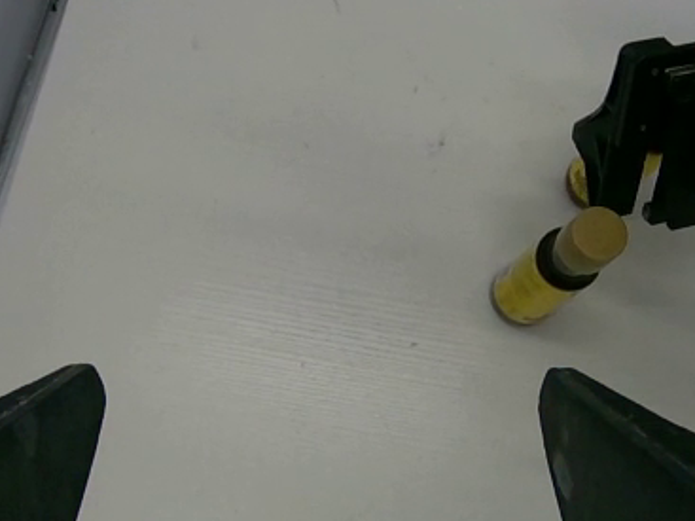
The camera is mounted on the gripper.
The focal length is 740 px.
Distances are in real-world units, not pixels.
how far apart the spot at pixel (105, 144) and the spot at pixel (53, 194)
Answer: About 5 centimetres.
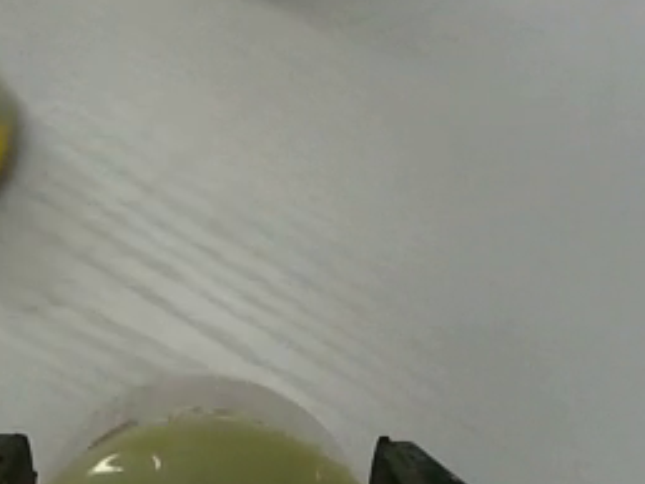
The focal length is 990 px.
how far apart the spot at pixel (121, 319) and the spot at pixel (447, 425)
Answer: About 8 centimetres.
